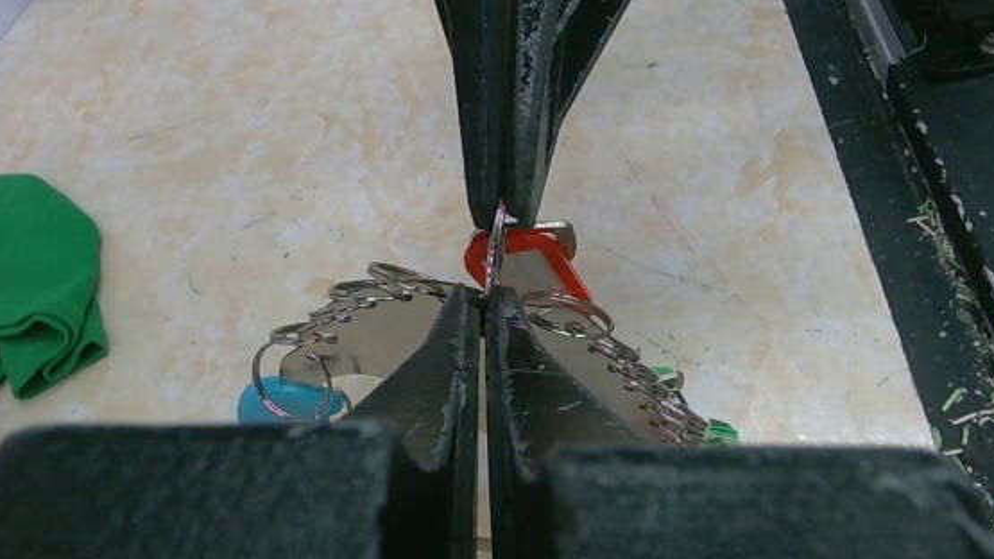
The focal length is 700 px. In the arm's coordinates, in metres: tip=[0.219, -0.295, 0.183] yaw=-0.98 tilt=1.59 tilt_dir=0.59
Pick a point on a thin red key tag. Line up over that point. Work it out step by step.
Thin red key tag: at (538, 251)
Where the gripper would land: (623, 538)
Gap right in the image: about 0.011 m, ignoring height (the point only appears left of the landing spot because of the viewpoint)
Gap up in the image: about 0.014 m
Image right, in the arm's axes = (cos(yaw), sin(yaw)) = (cos(-0.98), sin(-0.98)) = (0.557, -0.830)
Image up, in the arm's axes = (-sin(yaw), cos(yaw)) = (0.830, 0.557)
Move = gap right * image right + gap up * image up = 0.011 * (0.557, -0.830) + 0.014 * (0.830, 0.557) = (0.018, -0.001) m
New position = tip + move = (0.219, -0.295) + (0.018, -0.001) = (0.237, -0.296) m
Length of the move = sqrt(0.018^2 + (-0.001)^2) = 0.018 m
Lined up before moving (within 0.02 m)? 0.018 < 0.02, so yes
